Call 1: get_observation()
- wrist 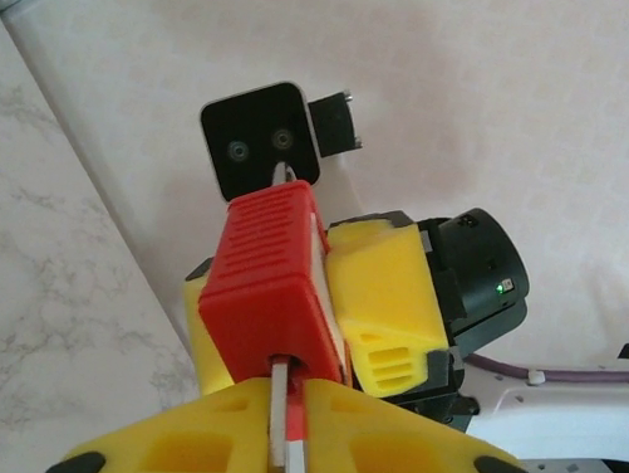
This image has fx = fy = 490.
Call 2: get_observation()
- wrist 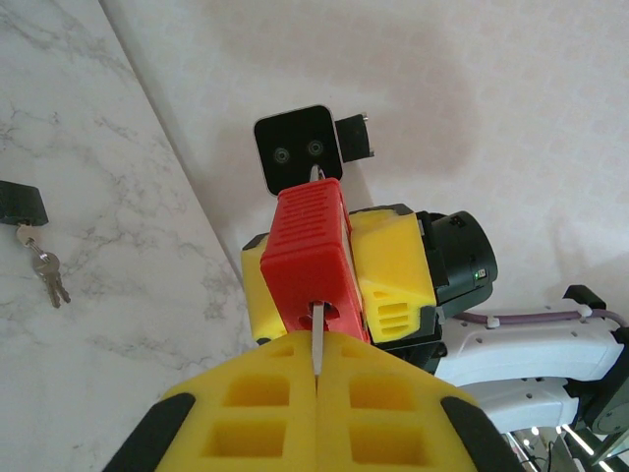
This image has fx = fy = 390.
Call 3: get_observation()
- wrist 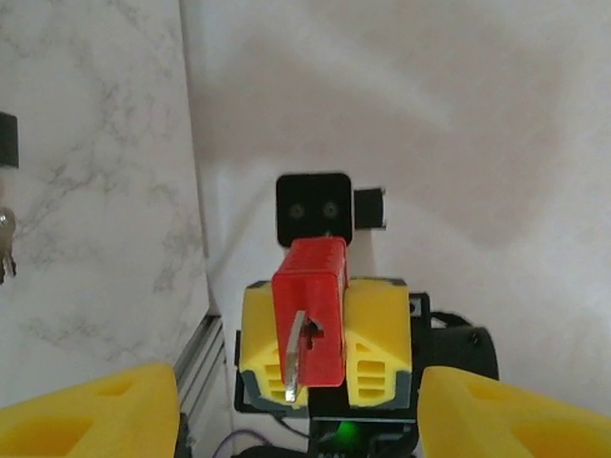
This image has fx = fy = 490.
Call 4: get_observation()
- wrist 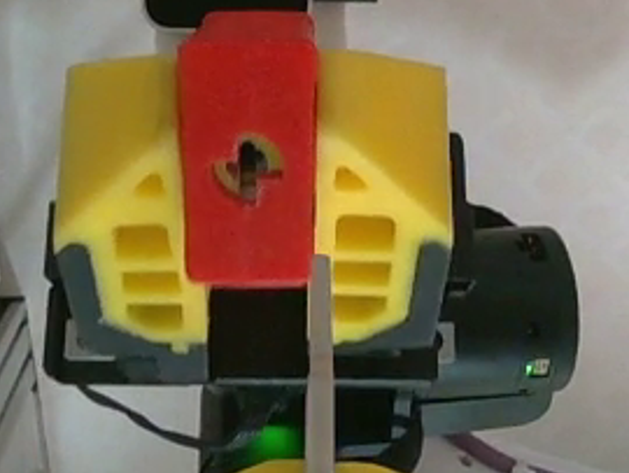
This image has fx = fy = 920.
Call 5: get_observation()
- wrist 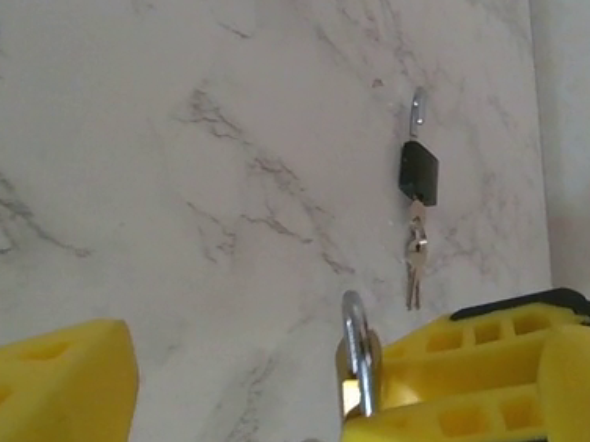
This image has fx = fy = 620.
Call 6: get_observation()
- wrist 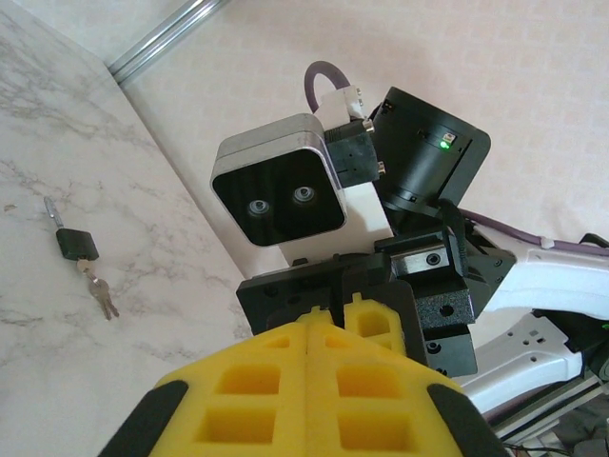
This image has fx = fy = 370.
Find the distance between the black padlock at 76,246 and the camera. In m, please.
0.338

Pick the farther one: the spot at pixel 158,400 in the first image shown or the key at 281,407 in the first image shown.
spot at pixel 158,400 in the first image shown

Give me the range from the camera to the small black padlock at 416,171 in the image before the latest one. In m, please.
0.344

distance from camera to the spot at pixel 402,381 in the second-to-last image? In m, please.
0.165

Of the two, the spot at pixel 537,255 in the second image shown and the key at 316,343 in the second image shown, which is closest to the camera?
key at 316,343 in the second image shown

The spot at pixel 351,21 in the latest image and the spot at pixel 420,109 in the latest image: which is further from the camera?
spot at pixel 351,21 in the latest image

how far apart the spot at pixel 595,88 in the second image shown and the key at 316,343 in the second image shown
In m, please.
0.792

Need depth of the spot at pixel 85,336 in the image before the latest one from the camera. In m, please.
0.087

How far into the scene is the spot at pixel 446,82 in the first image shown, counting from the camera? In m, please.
0.698

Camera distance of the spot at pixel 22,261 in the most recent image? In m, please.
0.288

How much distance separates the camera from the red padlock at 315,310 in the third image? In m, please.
0.152

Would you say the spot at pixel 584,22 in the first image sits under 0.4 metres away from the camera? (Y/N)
N.

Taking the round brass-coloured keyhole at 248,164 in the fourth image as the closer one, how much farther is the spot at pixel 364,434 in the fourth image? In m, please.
0.181

